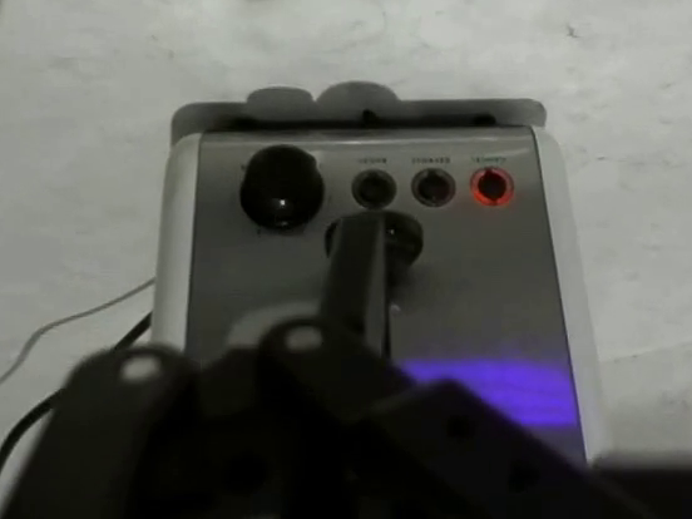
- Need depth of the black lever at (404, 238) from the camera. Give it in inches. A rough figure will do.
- 13 in.
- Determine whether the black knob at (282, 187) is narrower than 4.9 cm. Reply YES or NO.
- YES.
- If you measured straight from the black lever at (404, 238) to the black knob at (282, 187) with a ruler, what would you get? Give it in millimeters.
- 47 mm.
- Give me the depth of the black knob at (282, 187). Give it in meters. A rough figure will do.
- 0.32 m.
